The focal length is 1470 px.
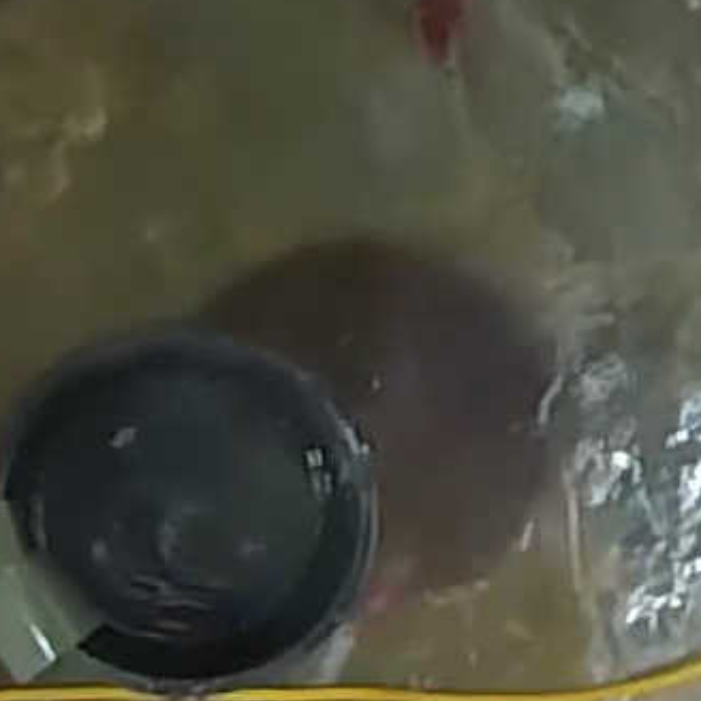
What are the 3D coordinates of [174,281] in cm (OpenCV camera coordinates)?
(-13.4, -5.2, 112.7)

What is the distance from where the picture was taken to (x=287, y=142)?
128.7 centimetres

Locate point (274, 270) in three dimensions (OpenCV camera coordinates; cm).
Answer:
(-6.1, -6.3, 118.6)

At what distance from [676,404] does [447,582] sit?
26.4cm

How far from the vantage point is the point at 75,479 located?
108.1 cm

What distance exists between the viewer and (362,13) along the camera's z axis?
1.299 m

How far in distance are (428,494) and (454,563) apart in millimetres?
64

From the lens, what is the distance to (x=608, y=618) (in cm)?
129.6

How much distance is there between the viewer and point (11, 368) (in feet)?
4.851

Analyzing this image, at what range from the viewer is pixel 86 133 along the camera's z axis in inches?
49.18

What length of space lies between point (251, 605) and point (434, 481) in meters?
0.215

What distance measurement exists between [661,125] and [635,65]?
0.196 ft

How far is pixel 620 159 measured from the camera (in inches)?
52.53

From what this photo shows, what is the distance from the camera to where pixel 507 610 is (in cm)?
127.2

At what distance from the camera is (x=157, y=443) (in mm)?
1108

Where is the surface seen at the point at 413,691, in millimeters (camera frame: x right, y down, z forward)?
(55, 292, 1241)

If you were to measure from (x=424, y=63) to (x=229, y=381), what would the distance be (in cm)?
35.7

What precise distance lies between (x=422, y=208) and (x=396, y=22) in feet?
0.520
